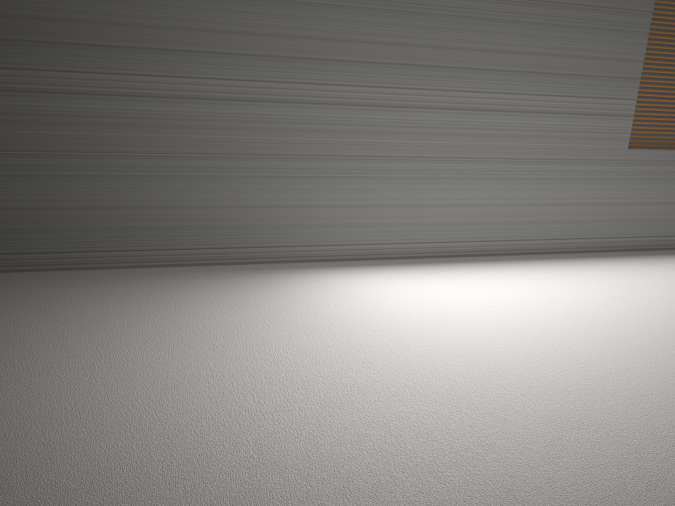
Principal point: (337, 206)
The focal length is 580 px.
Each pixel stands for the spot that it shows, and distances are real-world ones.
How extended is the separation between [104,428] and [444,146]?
7.29 feet

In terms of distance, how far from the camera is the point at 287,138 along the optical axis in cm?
300

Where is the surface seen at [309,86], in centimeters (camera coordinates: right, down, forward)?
(-14, -61, 296)

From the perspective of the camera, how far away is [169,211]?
293cm

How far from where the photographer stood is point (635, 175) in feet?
11.9

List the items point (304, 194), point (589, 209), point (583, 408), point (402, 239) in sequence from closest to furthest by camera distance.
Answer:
1. point (583, 408)
2. point (304, 194)
3. point (402, 239)
4. point (589, 209)

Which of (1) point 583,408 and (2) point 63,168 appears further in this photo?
(2) point 63,168

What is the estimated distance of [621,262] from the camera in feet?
11.6

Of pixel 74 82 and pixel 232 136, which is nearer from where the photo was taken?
pixel 74 82

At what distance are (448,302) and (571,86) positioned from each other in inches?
59.8

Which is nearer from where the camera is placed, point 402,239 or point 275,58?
point 275,58

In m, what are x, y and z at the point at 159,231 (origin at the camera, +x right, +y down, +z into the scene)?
(-0.90, 0.13, 2.95)

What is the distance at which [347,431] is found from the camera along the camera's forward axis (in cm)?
177

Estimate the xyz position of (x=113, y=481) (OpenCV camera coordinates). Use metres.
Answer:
(-0.58, 0.71, 1.51)

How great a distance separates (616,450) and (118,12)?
260 cm

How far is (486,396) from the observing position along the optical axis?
2000 mm

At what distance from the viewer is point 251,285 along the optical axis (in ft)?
9.30

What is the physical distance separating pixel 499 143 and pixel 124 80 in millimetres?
2021

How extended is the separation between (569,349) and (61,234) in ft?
7.78

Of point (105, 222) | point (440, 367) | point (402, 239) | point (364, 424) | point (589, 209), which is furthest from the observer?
point (589, 209)

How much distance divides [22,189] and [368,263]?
1.77m

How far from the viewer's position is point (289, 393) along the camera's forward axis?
6.41 ft

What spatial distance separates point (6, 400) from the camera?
5.97ft
